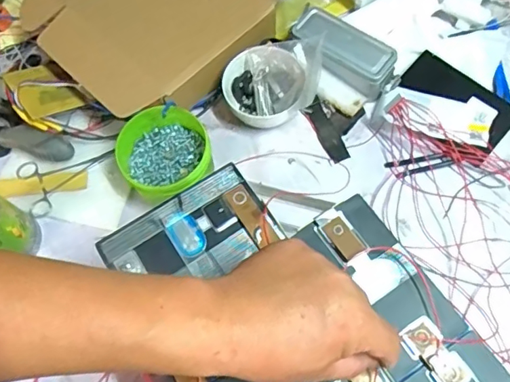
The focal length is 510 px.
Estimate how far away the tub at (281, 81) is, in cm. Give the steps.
Edge pixels: (221, 80), (319, 80)
Actual span ≈ 13.7 cm
Span in the image = 319 − 221 = 98 px
Depth = focal length × actual span / span in the image = 510 × 13.7 / 98 = 71.3 cm
